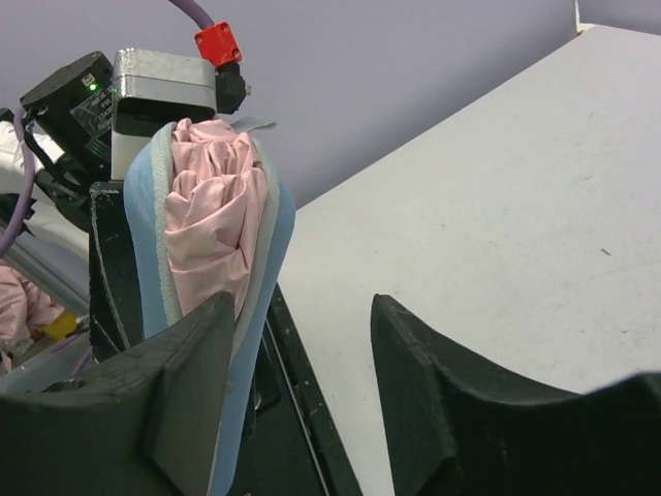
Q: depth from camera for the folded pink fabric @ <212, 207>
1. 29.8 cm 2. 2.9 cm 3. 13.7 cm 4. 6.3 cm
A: 3
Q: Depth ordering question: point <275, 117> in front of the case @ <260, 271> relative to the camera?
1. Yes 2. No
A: 2
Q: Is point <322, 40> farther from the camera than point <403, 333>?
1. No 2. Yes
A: 2
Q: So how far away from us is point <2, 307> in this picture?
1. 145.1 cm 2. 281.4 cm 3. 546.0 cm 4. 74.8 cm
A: 4
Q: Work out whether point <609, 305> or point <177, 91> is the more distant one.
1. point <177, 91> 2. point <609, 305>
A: 2
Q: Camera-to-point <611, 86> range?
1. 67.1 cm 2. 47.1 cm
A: 1
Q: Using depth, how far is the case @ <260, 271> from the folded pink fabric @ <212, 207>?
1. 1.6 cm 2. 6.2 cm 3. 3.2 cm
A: 3
